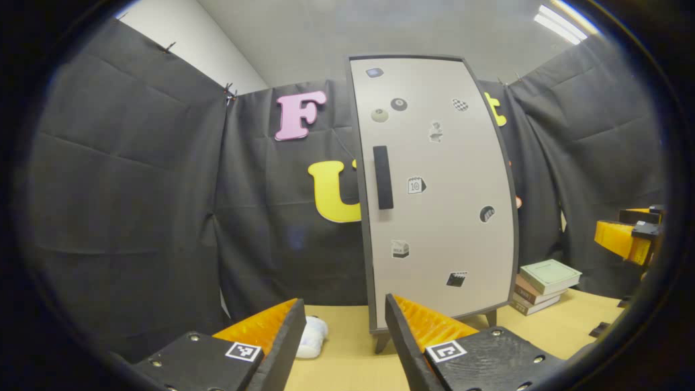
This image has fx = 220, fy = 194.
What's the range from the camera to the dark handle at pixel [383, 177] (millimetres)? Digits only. 466
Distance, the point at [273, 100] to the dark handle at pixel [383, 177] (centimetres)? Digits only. 110.7
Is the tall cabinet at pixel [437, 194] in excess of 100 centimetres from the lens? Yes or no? no
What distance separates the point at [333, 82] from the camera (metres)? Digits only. 1.201
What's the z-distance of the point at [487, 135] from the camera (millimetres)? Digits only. 461
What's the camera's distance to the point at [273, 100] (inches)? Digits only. 46.6
